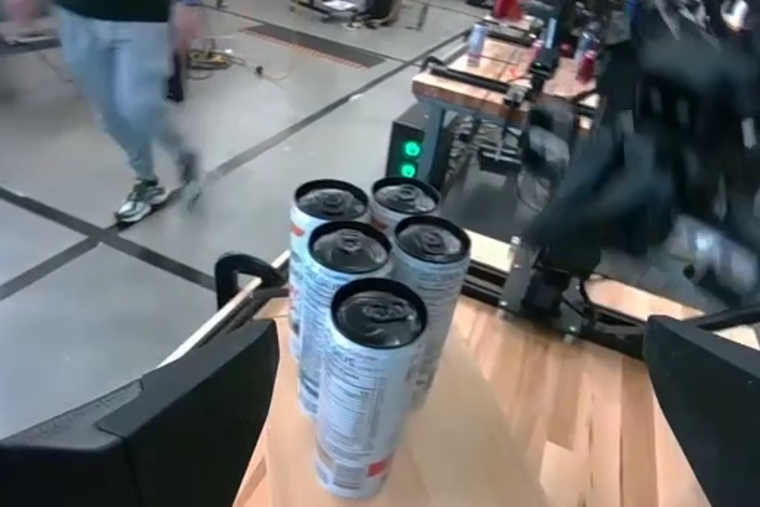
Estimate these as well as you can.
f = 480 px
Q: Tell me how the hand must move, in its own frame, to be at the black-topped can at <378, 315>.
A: 3.1 cm left, 5.9 cm down and 13.2 cm forward.
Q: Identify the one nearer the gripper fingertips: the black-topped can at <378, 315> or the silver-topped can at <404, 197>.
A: The black-topped can.
